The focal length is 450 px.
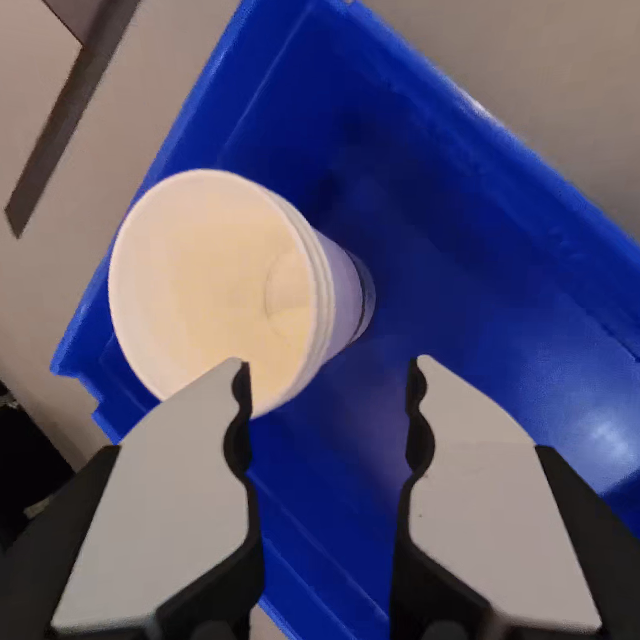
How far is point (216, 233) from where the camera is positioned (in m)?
0.168

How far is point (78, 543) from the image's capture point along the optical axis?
67 mm

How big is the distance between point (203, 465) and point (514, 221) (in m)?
0.176

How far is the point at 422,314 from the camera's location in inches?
10.32

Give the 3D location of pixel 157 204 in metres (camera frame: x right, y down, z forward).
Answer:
(-0.057, -0.039, 0.170)

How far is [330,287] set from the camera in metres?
0.157

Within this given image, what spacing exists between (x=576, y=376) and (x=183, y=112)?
22.4 centimetres

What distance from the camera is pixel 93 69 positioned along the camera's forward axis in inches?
13.35

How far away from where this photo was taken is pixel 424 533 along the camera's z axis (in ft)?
0.221

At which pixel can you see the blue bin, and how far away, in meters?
(521, 323), 0.242 meters

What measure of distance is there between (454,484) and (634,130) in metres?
0.222

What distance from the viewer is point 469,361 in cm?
25.3

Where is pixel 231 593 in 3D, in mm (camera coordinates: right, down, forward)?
(-14, 43, 64)

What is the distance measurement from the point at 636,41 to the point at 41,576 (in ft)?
0.957

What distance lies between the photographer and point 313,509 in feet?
0.862
